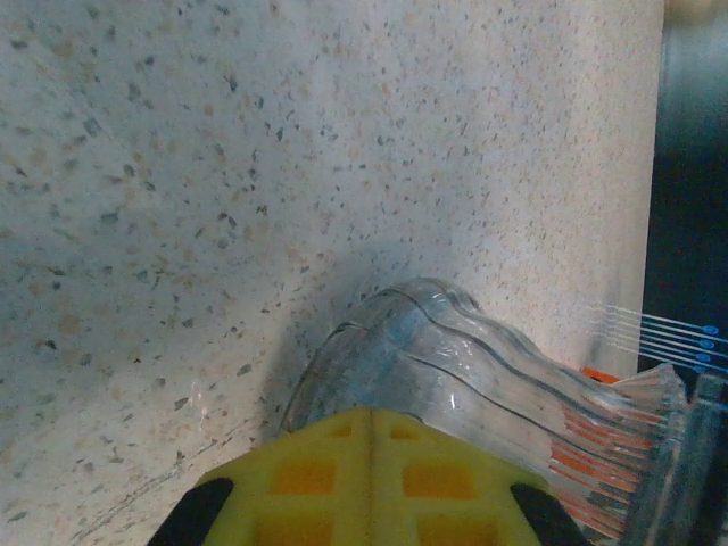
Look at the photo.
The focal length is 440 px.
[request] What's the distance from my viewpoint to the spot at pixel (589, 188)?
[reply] about 328 mm
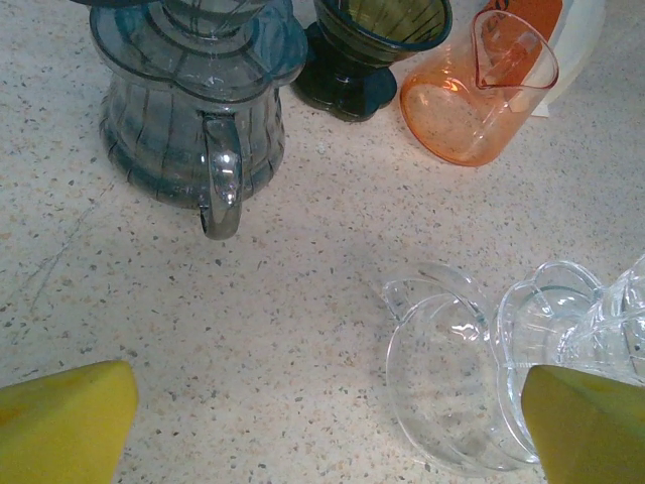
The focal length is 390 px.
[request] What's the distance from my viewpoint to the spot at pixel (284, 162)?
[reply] about 279 mm
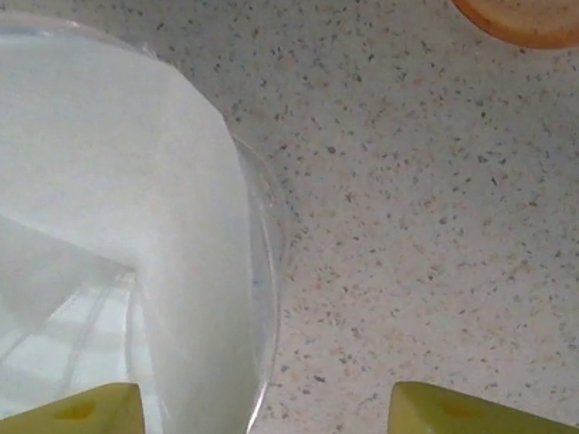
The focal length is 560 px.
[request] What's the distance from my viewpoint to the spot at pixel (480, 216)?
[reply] about 269 mm
